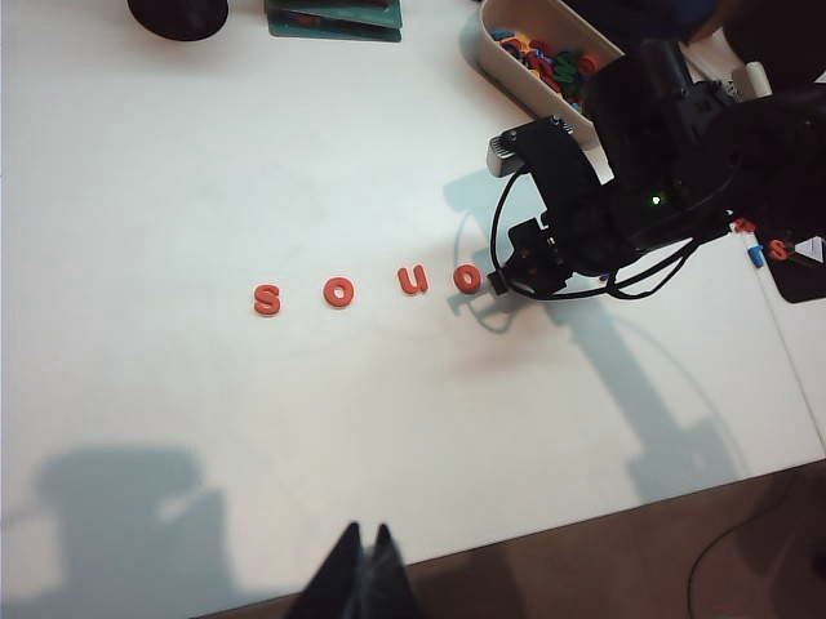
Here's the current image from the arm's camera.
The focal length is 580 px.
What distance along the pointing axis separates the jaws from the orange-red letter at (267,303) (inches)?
13.3 inches

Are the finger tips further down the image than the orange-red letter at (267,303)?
yes

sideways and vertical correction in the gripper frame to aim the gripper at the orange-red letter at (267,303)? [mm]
left 116 millimeters, then down 138 millimeters

